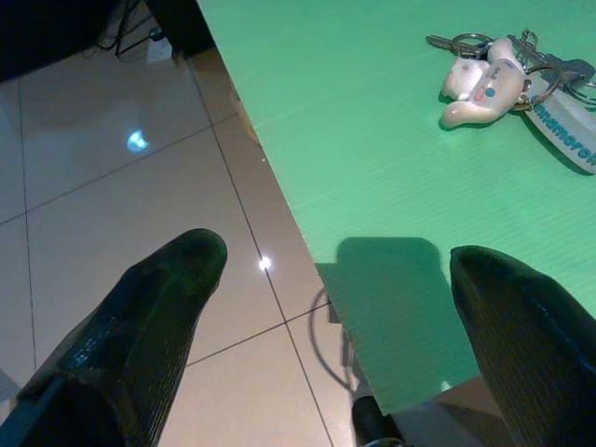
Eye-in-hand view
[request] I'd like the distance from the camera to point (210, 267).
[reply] 3.7 in
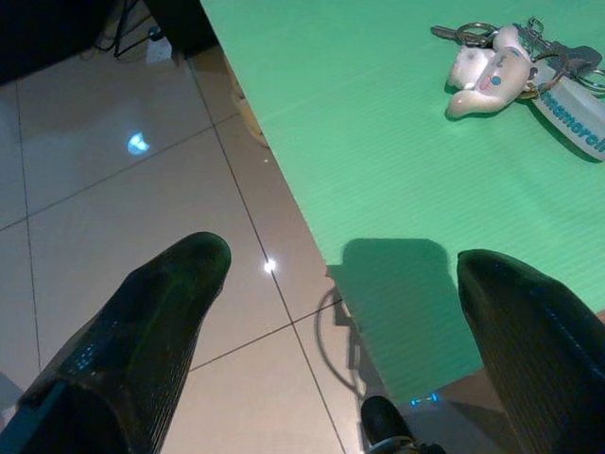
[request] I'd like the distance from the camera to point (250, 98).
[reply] 8.6 in
